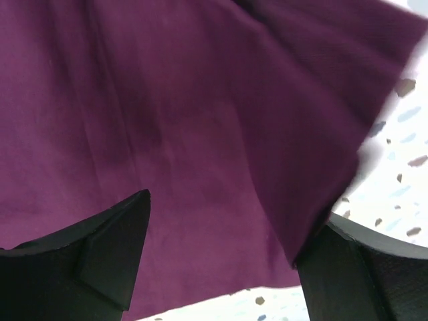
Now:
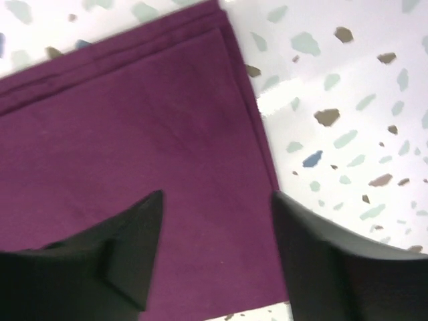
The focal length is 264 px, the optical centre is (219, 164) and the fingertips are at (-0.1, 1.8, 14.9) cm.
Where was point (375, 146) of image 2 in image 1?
[426, 127]
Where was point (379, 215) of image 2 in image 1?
[402, 195]
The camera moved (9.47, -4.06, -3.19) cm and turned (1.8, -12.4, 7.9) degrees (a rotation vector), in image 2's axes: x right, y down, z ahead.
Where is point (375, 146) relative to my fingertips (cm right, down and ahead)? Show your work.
Match in image 1: (426, 127)
Lens distortion: small
Corrected for the turn = (426, 127) rotated by (-1.8, 12.4, -7.9) degrees = (528, 89)
Parallax in x = 528 − 375 = 153 px
Pixels from centre = 528 − 219 = 309 px
Depth = (focal length × move right − pixels from centre × move ahead) / parallax = (264 × 9.47 − 309 × (-3.19)) / 153 = (2500.08 − (-985.71)) / 153 = 3485.79 / 153 = 22.8 cm
Right of the camera = (x − centre x) × depth / focal length = (375 − 219) × 22.8 / 264 = 13.5 cm
Down from the camera = (y − centre y) × depth / focal length = (146 − 164) × 22.8 / 264 = -1.6 cm
Offset = (right, down, depth) − fingertips = (13.5, -1.6, 22.8) − (-0.1, 1.8, 14.9) = (13.6, -3.4, 7.9) cm
Between the fingers? no
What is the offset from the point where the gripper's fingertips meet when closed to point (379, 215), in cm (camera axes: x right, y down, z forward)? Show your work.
Match in image 1: (402, 195)
Lens distortion: small
Corrected for the turn = (402, 195) rotated by (-1.8, 12.4, -7.9) degrees = (508, 175)
Parallax in x = 508 − 379 = 129 px
Pixels from centre = 508 − 219 = 289 px
Depth = (focal length × move right − pixels from centre × move ahead) / parallax = (264 × 9.47 − 289 × (-3.19)) / 129 = (2500.08 − (-921.91)) / 129 = 3421.99 / 129 = 26.5 cm
Right of the camera ≈ 16.3 cm
Down from the camera ≈ 5.2 cm
Offset = (right, down, depth) − fingertips = (16.3, 5.2, 26.5) − (-0.1, 1.8, 14.9) = (16.4, 3.4, 11.6) cm
Between the fingers? no
